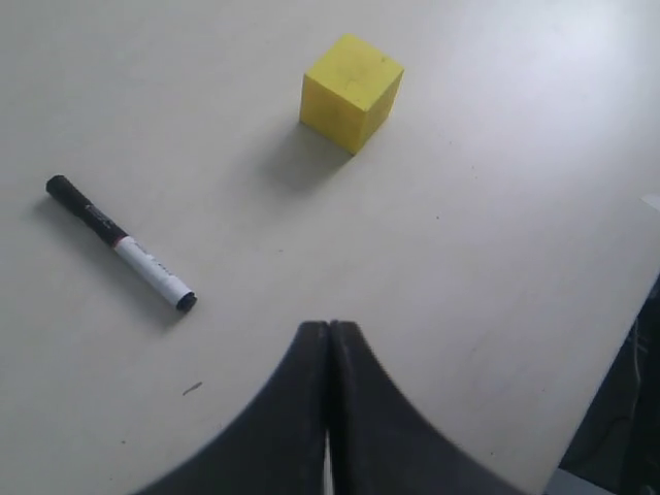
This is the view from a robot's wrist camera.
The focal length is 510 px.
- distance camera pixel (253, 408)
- 7.9 cm
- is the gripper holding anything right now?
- No, the gripper isn't holding anything.
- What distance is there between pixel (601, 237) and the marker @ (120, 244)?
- 37.5 cm
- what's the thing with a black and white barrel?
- a marker
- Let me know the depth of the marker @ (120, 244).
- 36.4 cm
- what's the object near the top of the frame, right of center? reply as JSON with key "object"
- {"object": "yellow cube"}
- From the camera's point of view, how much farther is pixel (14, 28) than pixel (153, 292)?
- 10.4 cm
